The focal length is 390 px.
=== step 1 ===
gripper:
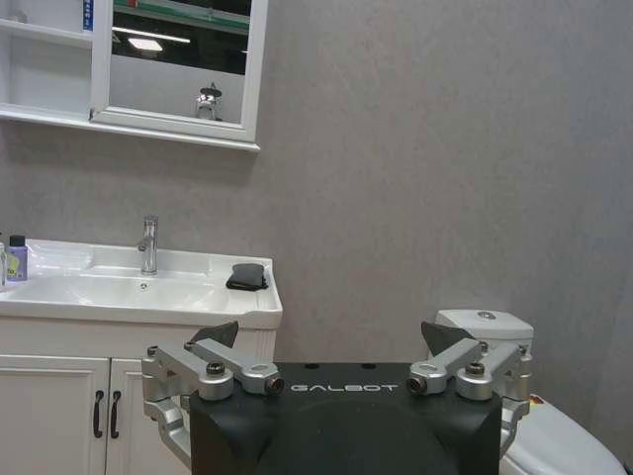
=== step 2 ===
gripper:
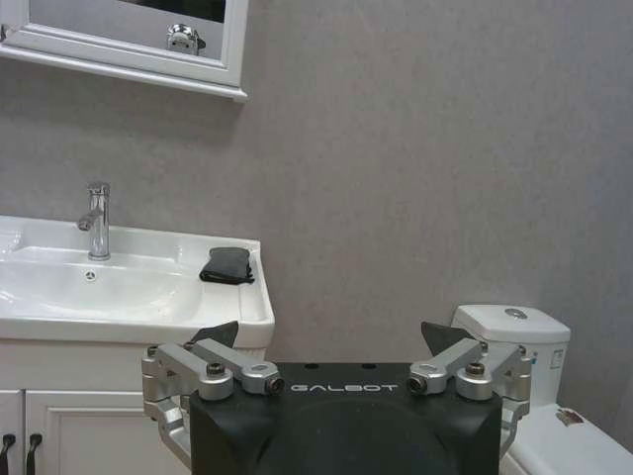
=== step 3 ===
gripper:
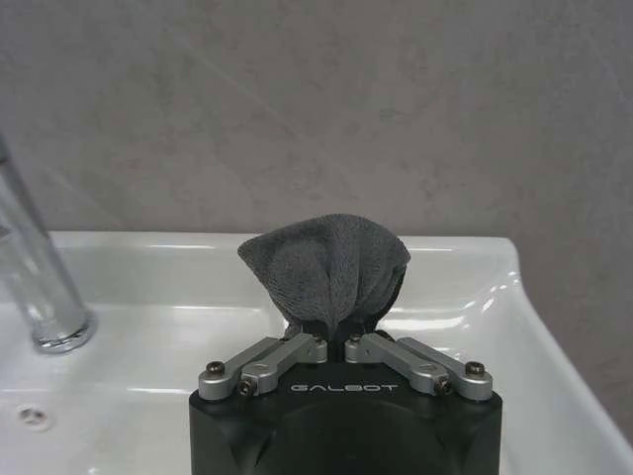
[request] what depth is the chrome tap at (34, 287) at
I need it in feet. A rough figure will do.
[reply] 1 foot
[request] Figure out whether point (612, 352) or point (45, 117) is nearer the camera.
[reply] Point (45, 117)
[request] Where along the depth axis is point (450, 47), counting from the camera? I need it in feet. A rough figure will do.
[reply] 1 foot
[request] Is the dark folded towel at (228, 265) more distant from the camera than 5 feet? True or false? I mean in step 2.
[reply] False
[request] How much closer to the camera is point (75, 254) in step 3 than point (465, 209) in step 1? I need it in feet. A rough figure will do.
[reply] 4 feet
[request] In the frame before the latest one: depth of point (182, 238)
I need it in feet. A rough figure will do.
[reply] 3 feet
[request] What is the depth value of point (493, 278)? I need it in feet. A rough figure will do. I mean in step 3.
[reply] 1 foot
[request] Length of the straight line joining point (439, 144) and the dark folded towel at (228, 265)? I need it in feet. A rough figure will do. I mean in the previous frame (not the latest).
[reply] 2 feet
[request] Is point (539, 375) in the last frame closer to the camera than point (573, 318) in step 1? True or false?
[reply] True
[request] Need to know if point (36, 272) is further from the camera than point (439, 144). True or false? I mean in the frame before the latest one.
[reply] False
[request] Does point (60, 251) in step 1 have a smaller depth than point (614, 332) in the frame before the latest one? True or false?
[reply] True
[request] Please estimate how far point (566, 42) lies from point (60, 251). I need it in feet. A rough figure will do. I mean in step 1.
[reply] 6 feet
